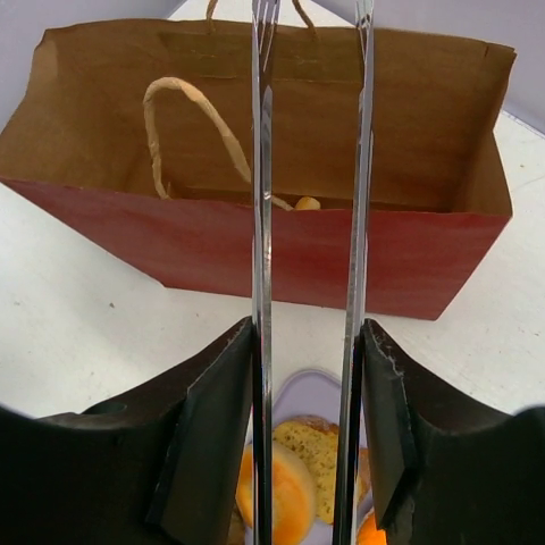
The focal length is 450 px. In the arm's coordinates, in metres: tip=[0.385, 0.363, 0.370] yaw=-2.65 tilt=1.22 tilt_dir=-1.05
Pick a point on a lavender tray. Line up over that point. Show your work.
Lavender tray: at (310, 392)
Going straight down, the gripper lands at: (345, 400)
Error right in the picture ≈ -0.038 m
Error up in the picture ≈ 0.008 m
Picture right, in the arm's axes = (cos(yaw), sin(yaw)) = (cos(-2.65), sin(-2.65)) = (-0.882, -0.472)
Picture up, in the arm's axes = (-sin(yaw), cos(yaw)) = (0.472, -0.882)
Move = error right × picture right + error up × picture up = -0.038 × (-0.882, -0.472) + 0.008 × (0.472, -0.882) = (0.037, 0.011) m
New position = tip + move = (0.385, 0.363) + (0.037, 0.011) = (0.422, 0.374) m
Length of the move = √(0.037² + 0.011²) = 0.039 m
Already lined up (within 0.02 m)? 0.039 ≥ 0.02, so no
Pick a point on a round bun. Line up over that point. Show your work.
Round bun: at (293, 483)
Going straight down, the gripper lands at: (345, 400)
Error right in the picture ≈ -0.045 m
Error up in the picture ≈ -0.077 m
Picture right, in the arm's axes = (cos(yaw), sin(yaw)) = (cos(-2.65), sin(-2.65)) = (-0.882, -0.472)
Picture up, in the arm's axes = (-sin(yaw), cos(yaw)) = (0.472, -0.882)
Move = error right × picture right + error up × picture up = -0.045 × (-0.882, -0.472) + (-0.077) × (0.472, -0.882) = (0.003, 0.089) m
New position = tip + move = (0.385, 0.363) + (0.003, 0.089) = (0.388, 0.452) m
Length of the move = √(0.003² + 0.089²) = 0.089 m
Already lined up (within 0.02 m)? 0.089 ≥ 0.02, so no
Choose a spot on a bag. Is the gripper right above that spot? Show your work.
Bag: at (70, 150)
Going straight down, the gripper lands at: (345, 400)
Error right in the picture ≈ -0.196 m
Error up in the picture ≈ 0.162 m
Picture right, in the arm's axes = (cos(yaw), sin(yaw)) = (cos(-2.65), sin(-2.65)) = (-0.882, -0.472)
Picture up, in the arm's axes = (-sin(yaw), cos(yaw)) = (0.472, -0.882)
Move = error right × picture right + error up × picture up = -0.196 × (-0.882, -0.472) + 0.162 × (0.472, -0.882) = (0.249, -0.050) m
New position = tip + move = (0.385, 0.363) + (0.249, -0.050) = (0.634, 0.313) m
Length of the move = √(0.249² + (-0.050)²) = 0.254 m
Lined up (within 0.02 m)? 0.254 ≥ 0.02, so no
